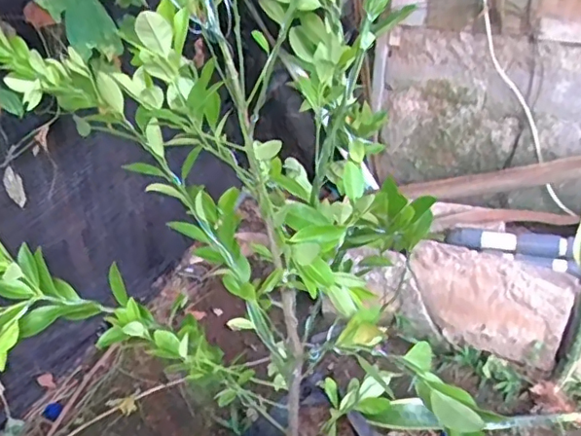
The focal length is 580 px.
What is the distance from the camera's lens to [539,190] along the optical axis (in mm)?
1578

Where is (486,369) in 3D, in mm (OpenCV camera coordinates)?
(434, 336, 1271)

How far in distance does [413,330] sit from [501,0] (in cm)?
101.1

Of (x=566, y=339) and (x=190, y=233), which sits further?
(x=566, y=339)

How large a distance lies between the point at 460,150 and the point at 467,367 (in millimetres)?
754

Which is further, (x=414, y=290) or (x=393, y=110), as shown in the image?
(x=393, y=110)

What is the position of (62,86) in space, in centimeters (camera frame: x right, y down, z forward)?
(-27.7, -16.0, 71.0)

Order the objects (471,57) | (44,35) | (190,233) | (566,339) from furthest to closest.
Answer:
(471,57), (566,339), (44,35), (190,233)

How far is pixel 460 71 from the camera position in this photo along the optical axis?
5.990ft

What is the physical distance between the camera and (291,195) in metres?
0.461

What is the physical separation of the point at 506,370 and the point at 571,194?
0.606m

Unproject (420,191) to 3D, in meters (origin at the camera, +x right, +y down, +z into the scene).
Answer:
(0.342, -0.070, 1.506)

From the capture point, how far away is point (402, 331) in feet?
4.367

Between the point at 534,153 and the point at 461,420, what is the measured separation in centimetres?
147.5

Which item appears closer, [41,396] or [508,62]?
[41,396]

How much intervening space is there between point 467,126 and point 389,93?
293mm

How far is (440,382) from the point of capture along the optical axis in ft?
1.586

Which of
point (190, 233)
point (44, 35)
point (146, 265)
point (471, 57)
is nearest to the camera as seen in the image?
point (190, 233)

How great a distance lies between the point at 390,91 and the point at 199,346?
146.1 cm

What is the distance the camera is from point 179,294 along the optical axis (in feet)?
5.209

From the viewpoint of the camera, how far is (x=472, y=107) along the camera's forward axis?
1.794 m

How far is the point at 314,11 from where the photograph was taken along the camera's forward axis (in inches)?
20.67

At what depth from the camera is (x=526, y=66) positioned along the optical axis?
1.677 meters
